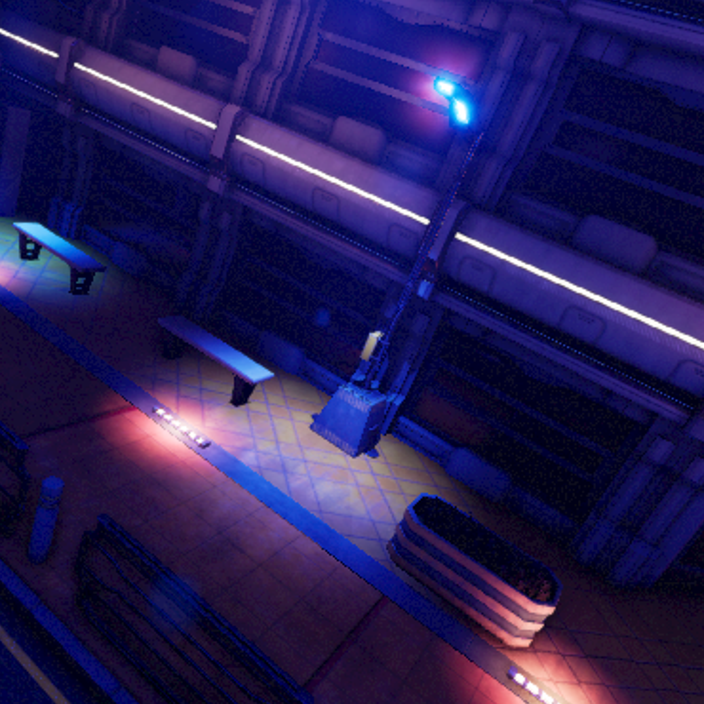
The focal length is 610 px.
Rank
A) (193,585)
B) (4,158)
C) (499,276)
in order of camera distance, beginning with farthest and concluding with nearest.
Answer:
(4,158) → (499,276) → (193,585)

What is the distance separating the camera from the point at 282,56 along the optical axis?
12.3m

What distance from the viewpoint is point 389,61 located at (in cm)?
1181

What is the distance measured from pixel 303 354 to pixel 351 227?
10.5 feet

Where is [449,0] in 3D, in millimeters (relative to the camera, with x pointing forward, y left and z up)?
(11038, -1616, 6038)

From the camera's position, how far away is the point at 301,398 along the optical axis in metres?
12.5

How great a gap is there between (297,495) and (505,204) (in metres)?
6.12

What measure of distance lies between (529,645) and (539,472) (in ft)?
12.5

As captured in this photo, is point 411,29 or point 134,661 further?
point 411,29

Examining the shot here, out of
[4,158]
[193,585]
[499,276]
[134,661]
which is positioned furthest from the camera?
[4,158]

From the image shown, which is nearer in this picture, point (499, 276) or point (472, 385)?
point (499, 276)

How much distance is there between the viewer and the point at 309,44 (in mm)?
12361

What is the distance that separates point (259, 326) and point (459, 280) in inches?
201

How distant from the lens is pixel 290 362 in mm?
13325

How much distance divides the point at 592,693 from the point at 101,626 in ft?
20.5

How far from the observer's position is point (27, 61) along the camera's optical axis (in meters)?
14.5

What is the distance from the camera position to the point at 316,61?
1239cm

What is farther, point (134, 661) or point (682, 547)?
point (682, 547)

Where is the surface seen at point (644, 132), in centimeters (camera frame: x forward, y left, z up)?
(1017, -447, 339)

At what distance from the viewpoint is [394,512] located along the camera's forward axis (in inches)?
395

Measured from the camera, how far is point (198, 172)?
42.7 ft

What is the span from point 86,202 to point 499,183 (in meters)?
10.7

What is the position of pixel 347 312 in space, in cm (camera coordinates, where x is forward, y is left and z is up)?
(1288, 17, 79)
